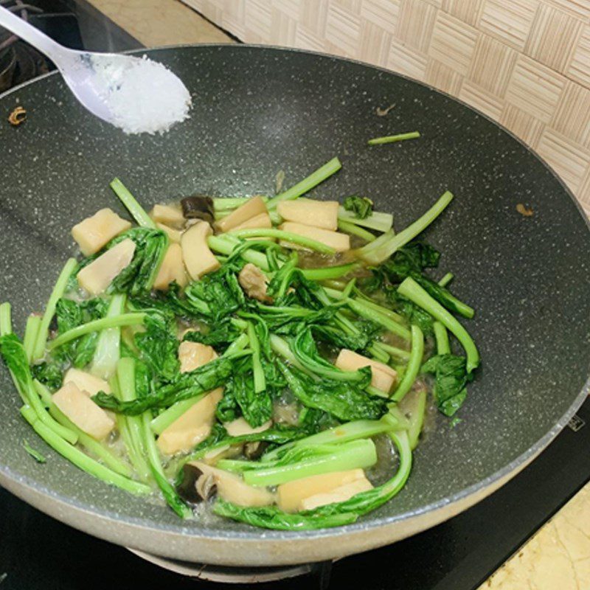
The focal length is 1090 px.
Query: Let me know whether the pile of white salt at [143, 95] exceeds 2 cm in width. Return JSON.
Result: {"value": true}
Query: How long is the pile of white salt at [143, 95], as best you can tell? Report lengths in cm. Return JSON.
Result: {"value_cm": 5.6}
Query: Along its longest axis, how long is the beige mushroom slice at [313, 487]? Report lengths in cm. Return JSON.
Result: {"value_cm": 3.9}
